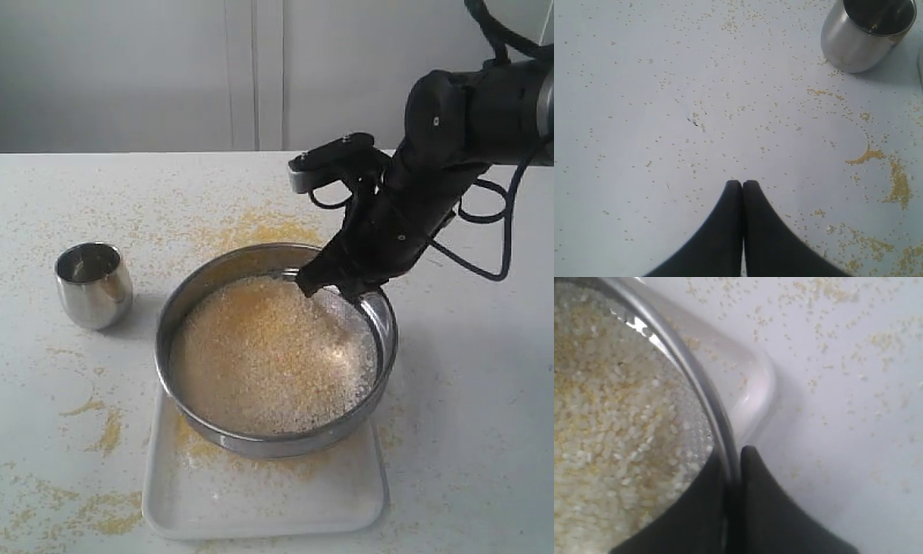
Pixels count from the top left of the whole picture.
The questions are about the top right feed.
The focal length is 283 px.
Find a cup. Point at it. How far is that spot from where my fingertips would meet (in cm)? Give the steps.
Where the fingertips would meet: pixel (742, 201), depth: about 12.0 cm
Cup: pixel (862, 34), depth: about 25.1 cm
Ahead = object depth - fingertip depth = 25.1 - 12.0 = 13.1 cm
Right of the fingertips: about 10.8 cm
Down from the fingertips: about -11.2 cm
Total distance = sqrt(ahead^2 + right^2 + down^2) = sqrt(13.1^2 + 10.8^2 + (-11.2)^2) = 20.3 cm
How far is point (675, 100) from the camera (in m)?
0.302
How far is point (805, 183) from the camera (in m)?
0.277
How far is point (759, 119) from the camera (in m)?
0.296
